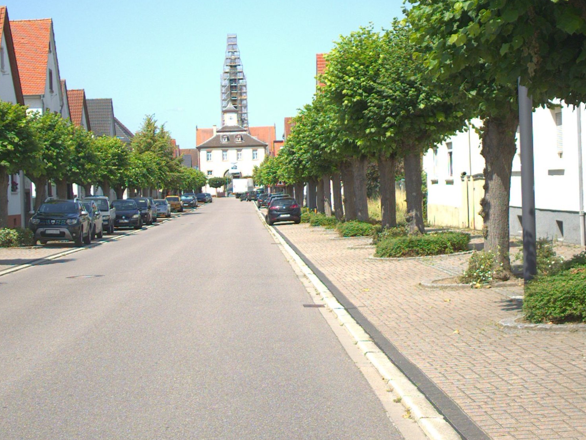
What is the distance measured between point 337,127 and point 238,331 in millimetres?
21273

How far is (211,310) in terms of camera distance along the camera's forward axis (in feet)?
57.7

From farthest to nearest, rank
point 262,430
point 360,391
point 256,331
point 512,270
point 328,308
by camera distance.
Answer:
point 512,270, point 328,308, point 256,331, point 360,391, point 262,430

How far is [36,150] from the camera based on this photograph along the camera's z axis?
43769 millimetres

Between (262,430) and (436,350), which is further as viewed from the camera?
(436,350)

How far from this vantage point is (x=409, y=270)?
946 inches

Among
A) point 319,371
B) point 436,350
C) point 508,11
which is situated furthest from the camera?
point 508,11

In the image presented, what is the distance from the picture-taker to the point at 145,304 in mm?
18437

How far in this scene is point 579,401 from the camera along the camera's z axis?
30.8ft

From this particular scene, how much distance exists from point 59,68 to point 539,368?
68.8m

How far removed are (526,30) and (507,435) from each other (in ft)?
22.0

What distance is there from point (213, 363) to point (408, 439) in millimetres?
3939

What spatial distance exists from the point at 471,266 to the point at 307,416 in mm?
14936

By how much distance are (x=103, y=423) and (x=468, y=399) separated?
8.76 ft

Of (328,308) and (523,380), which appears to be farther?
(328,308)

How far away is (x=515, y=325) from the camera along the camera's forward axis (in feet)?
46.2

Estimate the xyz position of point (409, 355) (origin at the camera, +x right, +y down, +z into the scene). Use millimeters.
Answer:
(1088, 1255, 12679)

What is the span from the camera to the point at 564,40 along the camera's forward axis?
14.3 m

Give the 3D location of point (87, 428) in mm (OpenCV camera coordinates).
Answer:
(-1337, 1347, 8770)

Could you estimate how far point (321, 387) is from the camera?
1072 centimetres

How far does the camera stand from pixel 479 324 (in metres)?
14.9

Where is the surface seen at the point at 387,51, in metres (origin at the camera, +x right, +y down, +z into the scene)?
(2.04, -3.60, 29.21)

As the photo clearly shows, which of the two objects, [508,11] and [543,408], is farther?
[508,11]
